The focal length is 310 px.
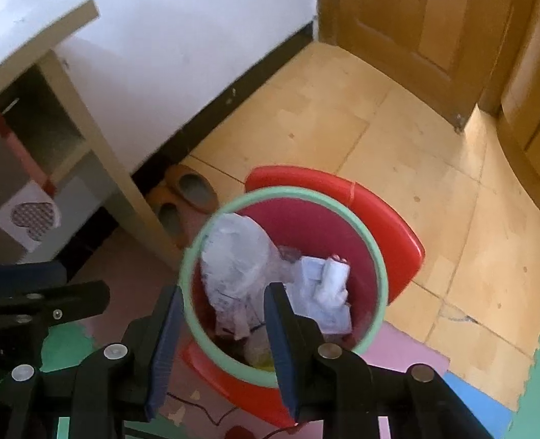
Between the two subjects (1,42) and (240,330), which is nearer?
(1,42)

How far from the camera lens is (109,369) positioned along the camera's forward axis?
0.216 ft

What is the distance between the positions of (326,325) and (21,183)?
0.41 metres

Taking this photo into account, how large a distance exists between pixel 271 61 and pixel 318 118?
1.182ft

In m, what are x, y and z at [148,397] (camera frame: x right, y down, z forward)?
(-0.028, 0.044, 0.064)

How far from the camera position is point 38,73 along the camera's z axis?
0.802ft

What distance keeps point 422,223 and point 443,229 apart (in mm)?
79

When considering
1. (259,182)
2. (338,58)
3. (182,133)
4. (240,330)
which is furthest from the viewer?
(338,58)

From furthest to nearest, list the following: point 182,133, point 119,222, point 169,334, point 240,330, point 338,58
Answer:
point 338,58 → point 182,133 → point 119,222 → point 240,330 → point 169,334

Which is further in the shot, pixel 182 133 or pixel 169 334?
pixel 182 133

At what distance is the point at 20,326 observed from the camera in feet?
0.23

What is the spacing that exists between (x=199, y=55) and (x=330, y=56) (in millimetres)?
765

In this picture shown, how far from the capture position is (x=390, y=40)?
114.1 cm

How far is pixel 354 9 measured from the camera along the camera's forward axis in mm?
1170

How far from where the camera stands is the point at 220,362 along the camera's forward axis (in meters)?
0.29

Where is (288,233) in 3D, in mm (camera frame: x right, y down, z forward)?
(28, 20, 476)

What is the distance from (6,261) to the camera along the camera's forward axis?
256mm

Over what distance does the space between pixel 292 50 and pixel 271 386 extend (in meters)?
1.46

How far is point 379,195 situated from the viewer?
3.216 ft

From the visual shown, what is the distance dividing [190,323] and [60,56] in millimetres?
649

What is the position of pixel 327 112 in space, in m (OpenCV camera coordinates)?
(0.236, -0.420, 1.180)

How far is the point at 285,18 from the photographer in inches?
46.49

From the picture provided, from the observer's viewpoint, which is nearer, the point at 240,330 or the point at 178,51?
the point at 240,330
